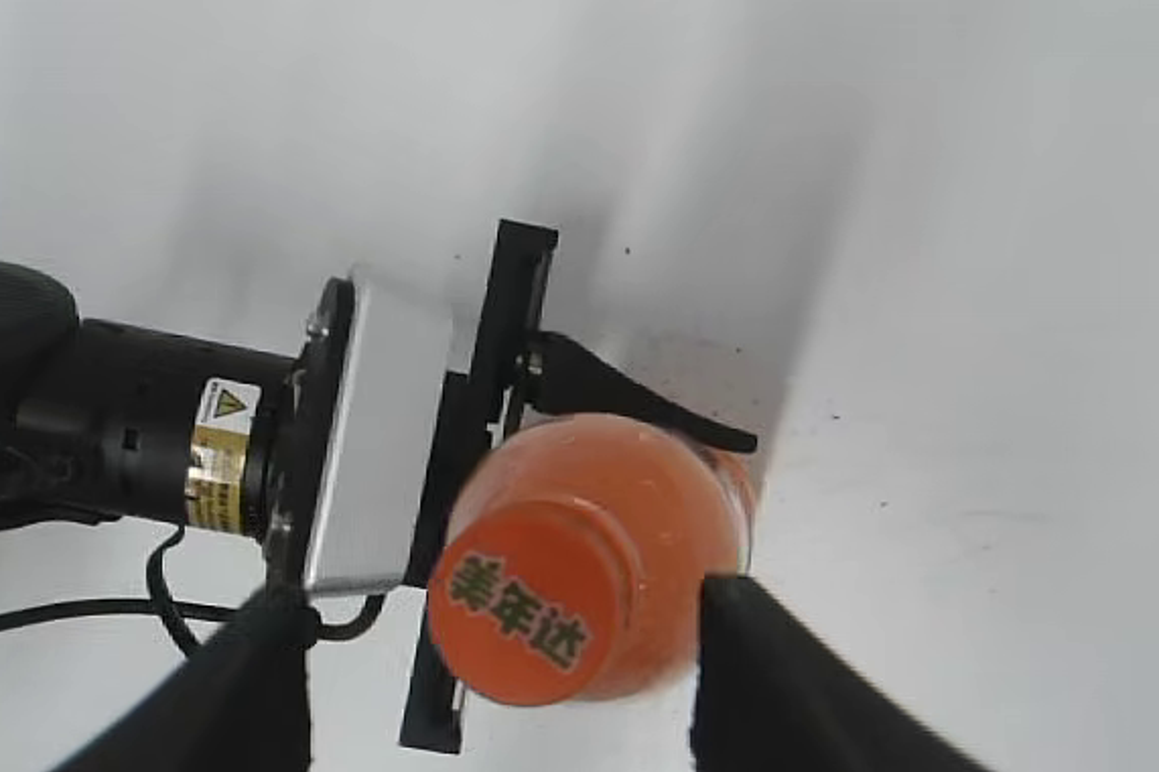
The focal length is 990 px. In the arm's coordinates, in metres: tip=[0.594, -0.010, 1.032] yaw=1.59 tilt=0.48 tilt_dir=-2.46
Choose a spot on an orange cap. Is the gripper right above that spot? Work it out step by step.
Orange cap: pixel (530, 592)
Where the gripper would land: (546, 615)
Error right in the image ≈ -0.003 m
Error up in the image ≈ 0.003 m
Image right, in the arm's axes = (cos(yaw), sin(yaw)) = (cos(1.59), sin(1.59)) = (-0.019, 1.000)
Image up, in the arm's axes = (-sin(yaw), cos(yaw)) = (-1.000, -0.019)
Move = error right × image right + error up × image up = -0.003 × (-0.019, 1.000) + 0.003 × (-1.000, -0.019) = (-0.003, -0.003) m
Goal = tip + move = (0.594, -0.010) + (-0.003, -0.003) = (0.591, -0.013) m
Length of the move = √((-0.003)² + (-0.003)²) = 0.004 m
Lined up (within 0.02 m)? 0.004 < 0.02, so yes
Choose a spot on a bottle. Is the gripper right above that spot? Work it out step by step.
Bottle: pixel (593, 523)
Where the gripper would land: (546, 615)
Error right in the image ≈ 0.005 m
Error up in the image ≈ 0.013 m
Image right, in the arm's axes = (cos(yaw), sin(yaw)) = (cos(1.59), sin(1.59)) = (-0.019, 1.000)
Image up, in the arm's axes = (-sin(yaw), cos(yaw)) = (-1.000, -0.019)
Move = error right × image right + error up × image up = 0.005 × (-0.019, 1.000) + 0.013 × (-1.000, -0.019) = (-0.013, 0.005) m
Goal = tip + move = (0.594, -0.010) + (-0.013, 0.005) = (0.581, -0.005) m
Length of the move = √((-0.013)² + 0.005²) = 0.014 m
Lined up (within 0.02 m)? 0.014 < 0.02, so yes
